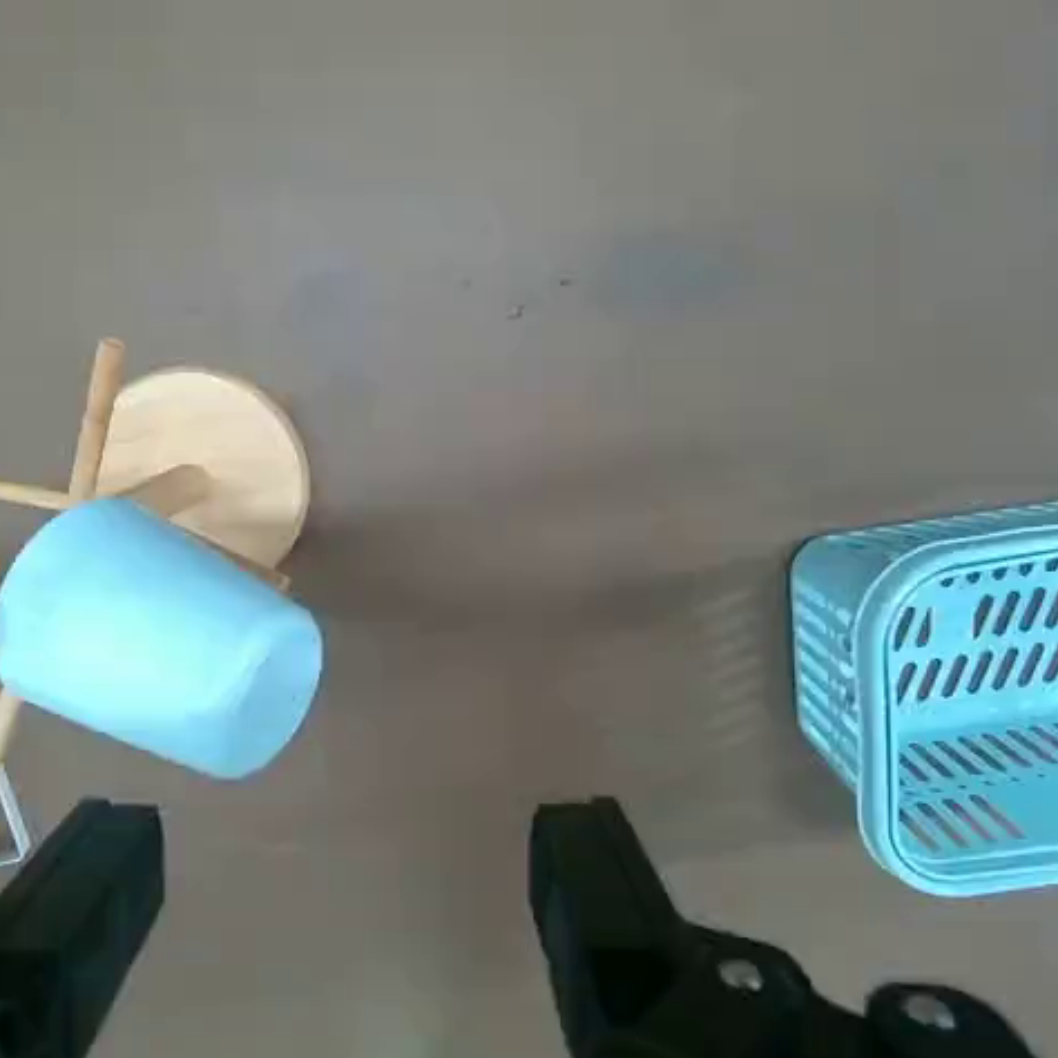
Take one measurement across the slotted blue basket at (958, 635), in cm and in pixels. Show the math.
True size: about 23.8 cm
Edges: (950, 518), (971, 893)
Apparent size = sqrt((971 - 950)^2 + (893 - 518)^2) = 376 px
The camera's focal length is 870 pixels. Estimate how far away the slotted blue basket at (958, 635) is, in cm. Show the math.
Depth = focal length * true size / apparent size = 870 * 23.8 / 376 = 55.1 cm
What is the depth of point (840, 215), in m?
0.543
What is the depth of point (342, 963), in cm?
65.4
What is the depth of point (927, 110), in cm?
53.1
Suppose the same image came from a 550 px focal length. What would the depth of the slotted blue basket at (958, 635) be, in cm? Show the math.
Depth = focal length * true size / apparent size = 550 * 23.8 / 376 = 34.8 cm
